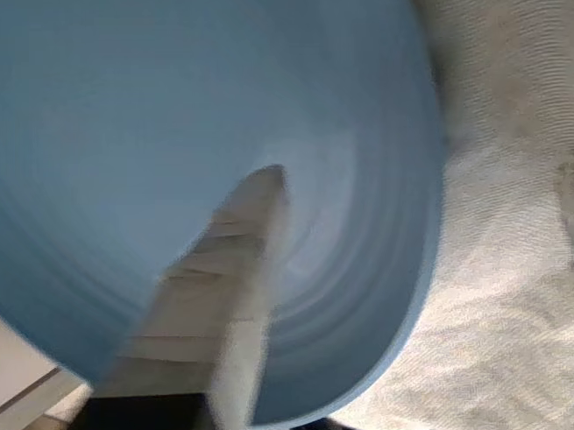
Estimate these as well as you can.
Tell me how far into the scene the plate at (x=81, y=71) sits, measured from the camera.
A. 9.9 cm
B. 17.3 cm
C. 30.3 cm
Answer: B
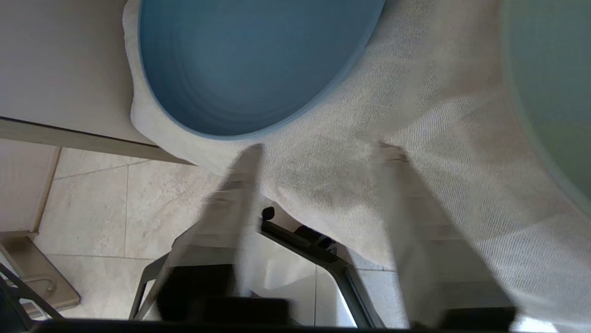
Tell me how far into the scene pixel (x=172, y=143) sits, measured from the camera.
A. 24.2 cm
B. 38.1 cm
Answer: A
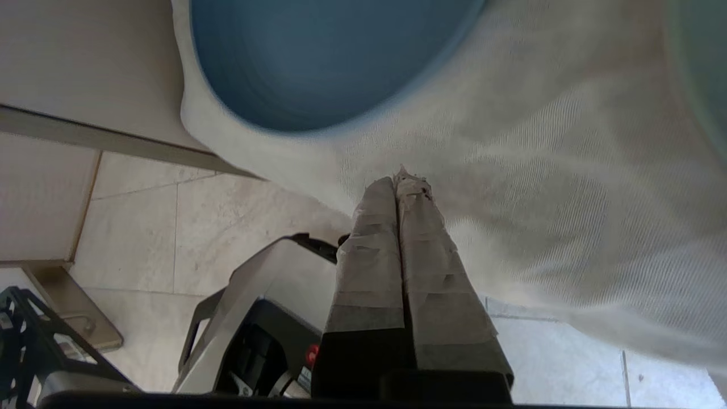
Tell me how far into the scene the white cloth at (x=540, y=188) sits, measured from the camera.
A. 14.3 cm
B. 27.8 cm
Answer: A
